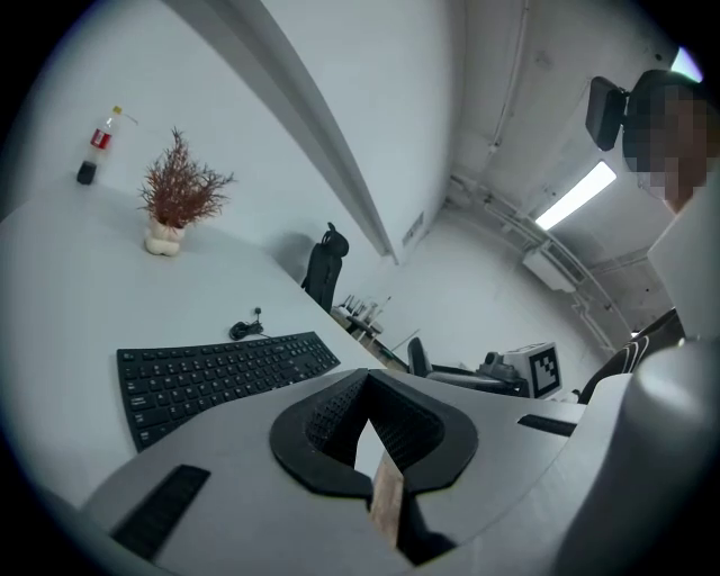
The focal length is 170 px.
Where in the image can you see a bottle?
(99, 141)

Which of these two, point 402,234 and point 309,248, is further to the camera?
point 402,234

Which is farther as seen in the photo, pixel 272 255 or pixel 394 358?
pixel 394 358

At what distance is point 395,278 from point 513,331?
2.426m

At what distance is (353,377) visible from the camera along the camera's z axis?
0.097m

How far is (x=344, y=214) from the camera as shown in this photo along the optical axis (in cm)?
131.6

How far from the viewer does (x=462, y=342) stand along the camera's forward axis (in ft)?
8.827

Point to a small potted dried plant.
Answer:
(174, 203)

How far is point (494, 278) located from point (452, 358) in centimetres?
163.4

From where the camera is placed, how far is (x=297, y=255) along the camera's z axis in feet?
3.925

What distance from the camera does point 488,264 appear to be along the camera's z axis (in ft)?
8.904

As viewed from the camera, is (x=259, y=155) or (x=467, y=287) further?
(x=467, y=287)

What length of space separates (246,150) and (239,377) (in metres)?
0.838

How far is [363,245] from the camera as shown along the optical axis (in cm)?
192.1

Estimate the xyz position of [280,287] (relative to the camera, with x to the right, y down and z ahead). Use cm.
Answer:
(-34.0, -0.6, 64.3)

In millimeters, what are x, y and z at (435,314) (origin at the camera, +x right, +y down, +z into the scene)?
(1257, 457, 2877)

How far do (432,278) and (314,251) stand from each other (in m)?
2.587

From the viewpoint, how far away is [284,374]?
0.284 meters

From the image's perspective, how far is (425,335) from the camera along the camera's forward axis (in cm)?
287.6

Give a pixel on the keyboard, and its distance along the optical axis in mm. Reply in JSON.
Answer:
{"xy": [219, 377], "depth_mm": 186}
